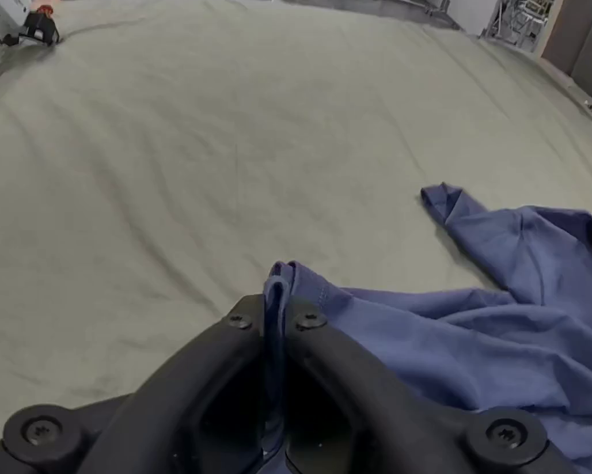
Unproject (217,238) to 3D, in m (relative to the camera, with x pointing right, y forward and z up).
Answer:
(-0.063, 0.259, -0.003)

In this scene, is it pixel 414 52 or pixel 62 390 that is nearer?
pixel 62 390

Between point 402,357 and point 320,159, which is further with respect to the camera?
point 320,159

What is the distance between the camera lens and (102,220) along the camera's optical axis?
0.802 feet

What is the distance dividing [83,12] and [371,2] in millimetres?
2988

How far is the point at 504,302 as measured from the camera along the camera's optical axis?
0.833 feet

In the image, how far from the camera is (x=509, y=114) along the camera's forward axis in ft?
1.609

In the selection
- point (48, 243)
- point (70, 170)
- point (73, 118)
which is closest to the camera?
point (48, 243)

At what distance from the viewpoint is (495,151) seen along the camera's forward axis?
0.409 meters

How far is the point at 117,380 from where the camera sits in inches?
7.16

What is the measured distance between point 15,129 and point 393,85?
549 mm

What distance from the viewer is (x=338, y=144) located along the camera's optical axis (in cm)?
35.5

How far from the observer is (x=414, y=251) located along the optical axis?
0.284 metres

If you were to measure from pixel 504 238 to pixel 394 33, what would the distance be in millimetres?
610

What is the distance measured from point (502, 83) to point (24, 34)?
996mm

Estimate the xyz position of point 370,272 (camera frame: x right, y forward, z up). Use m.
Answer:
(0.060, 0.266, -0.031)

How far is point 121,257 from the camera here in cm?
23.1

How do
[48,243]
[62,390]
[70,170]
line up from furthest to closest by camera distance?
[70,170] → [48,243] → [62,390]

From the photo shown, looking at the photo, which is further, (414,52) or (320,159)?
(414,52)

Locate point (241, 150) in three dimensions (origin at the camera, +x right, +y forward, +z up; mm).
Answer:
(-57, 323, 88)

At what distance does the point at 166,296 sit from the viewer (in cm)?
22.3

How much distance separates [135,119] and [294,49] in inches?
12.47

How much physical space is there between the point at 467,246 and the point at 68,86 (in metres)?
0.525
